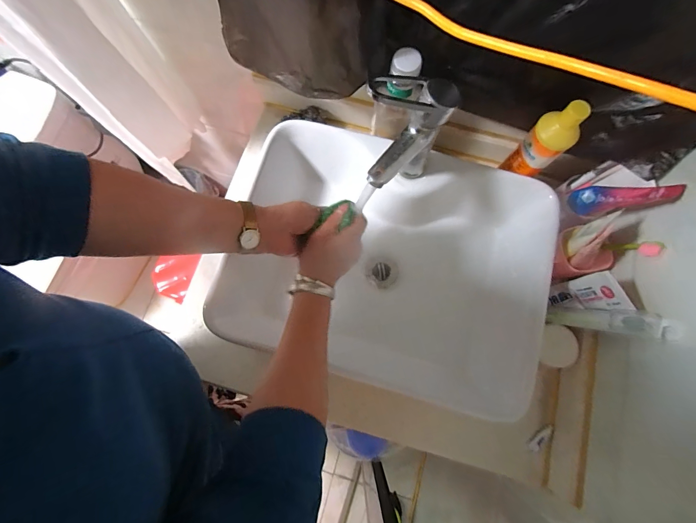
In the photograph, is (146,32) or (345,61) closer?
(345,61)

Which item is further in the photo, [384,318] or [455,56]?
[384,318]

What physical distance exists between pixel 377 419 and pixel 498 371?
0.667 ft

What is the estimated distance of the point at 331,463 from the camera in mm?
1073

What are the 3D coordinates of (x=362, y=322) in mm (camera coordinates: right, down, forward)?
(24, 100, 552)

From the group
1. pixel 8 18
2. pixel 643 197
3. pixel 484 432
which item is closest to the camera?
pixel 8 18

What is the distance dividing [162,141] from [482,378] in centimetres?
65.3

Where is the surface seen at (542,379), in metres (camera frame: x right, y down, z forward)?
(0.329, 0.198, 0.568)

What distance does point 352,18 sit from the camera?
37.8 centimetres

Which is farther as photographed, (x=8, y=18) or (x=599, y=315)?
(x=599, y=315)

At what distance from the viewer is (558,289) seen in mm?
521

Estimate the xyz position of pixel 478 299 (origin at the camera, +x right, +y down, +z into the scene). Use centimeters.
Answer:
(20.2, 5.9, 52.1)

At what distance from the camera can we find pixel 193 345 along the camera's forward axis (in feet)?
1.87

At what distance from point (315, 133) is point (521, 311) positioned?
1.341 ft

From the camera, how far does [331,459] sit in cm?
107.4

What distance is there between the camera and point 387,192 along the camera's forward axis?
0.52 metres

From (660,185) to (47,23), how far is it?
77.6 cm

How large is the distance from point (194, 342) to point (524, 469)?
1.853 feet

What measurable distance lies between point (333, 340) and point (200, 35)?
0.56 metres

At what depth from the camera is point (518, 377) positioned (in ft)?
1.49

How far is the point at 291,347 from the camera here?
39.2 cm

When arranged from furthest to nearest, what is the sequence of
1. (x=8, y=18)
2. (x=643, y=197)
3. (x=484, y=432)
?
(x=484, y=432) > (x=643, y=197) > (x=8, y=18)

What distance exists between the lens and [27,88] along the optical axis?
29.38 inches
